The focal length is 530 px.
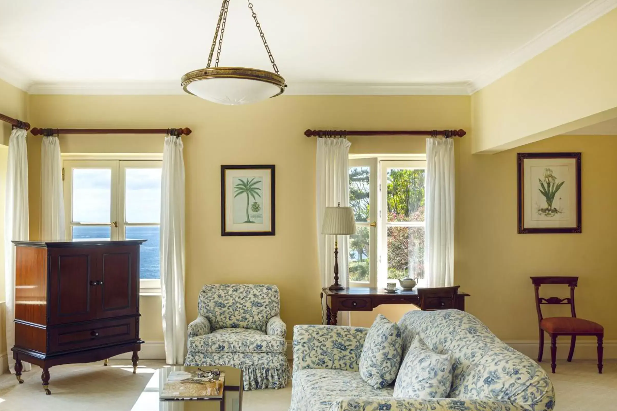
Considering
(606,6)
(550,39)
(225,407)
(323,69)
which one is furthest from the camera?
(323,69)

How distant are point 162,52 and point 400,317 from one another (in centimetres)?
354

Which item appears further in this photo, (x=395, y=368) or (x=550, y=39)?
(x=550, y=39)

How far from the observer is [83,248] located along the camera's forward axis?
14.8 ft

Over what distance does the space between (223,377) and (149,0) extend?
2.36 metres

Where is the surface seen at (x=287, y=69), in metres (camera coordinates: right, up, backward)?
(-0.19, 1.25, -4.93)

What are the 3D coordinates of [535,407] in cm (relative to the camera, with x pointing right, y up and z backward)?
(91, -81, -215)

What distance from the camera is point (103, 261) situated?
15.2 feet

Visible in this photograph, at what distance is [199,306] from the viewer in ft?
16.3

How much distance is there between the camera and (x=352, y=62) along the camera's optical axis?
15.4 feet

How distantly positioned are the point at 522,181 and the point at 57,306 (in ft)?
15.2

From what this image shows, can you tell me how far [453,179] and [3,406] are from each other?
14.5 ft

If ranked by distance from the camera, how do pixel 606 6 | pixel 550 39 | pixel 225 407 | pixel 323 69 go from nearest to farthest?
pixel 225 407, pixel 606 6, pixel 550 39, pixel 323 69

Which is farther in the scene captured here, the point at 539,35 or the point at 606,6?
the point at 539,35

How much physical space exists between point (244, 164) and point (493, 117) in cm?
245

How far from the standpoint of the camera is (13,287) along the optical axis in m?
4.75

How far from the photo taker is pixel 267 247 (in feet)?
17.8

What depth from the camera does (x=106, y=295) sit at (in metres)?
4.65

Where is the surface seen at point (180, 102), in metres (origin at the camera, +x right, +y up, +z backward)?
(-1.31, 1.05, -5.42)

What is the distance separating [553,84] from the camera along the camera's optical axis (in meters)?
4.02

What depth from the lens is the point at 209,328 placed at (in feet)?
15.6

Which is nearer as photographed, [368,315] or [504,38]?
[504,38]

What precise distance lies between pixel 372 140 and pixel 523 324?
247 centimetres
